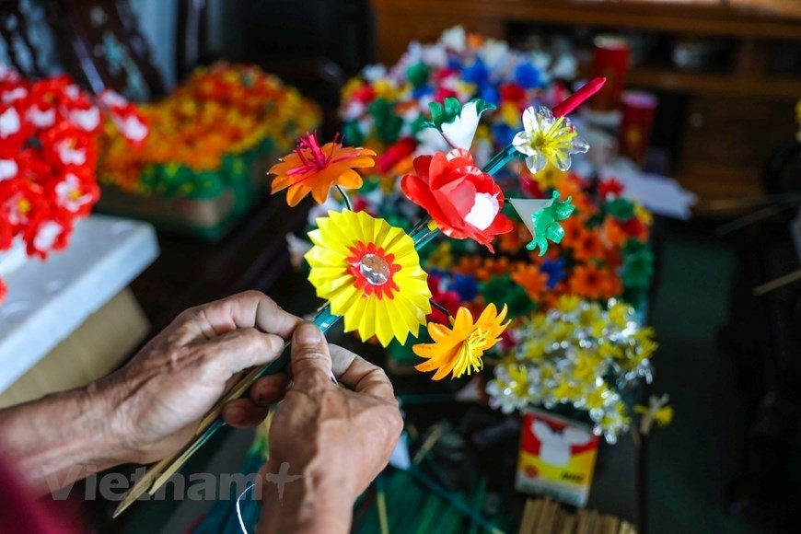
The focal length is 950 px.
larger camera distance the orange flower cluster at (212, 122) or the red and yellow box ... The orange flower cluster
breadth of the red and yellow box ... 0.3 feet
